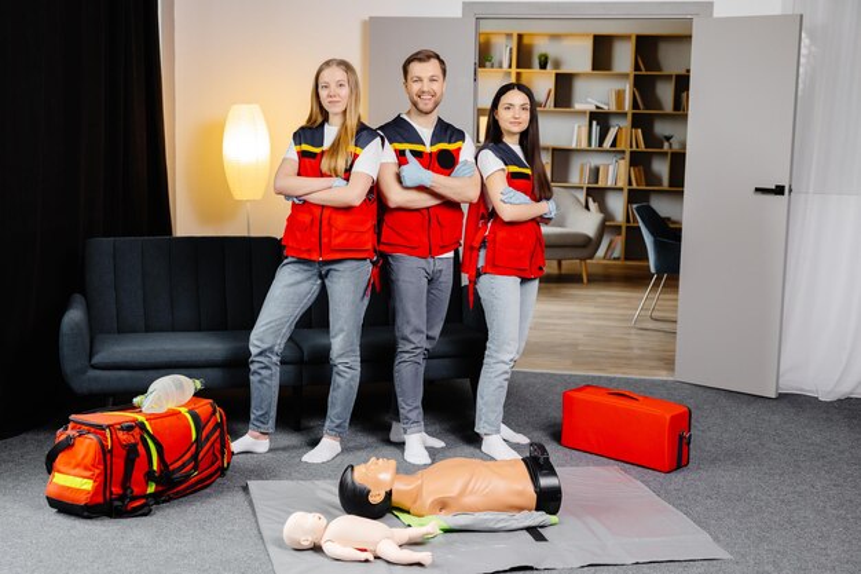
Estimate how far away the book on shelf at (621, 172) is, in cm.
1002.3
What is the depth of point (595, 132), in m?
10.039
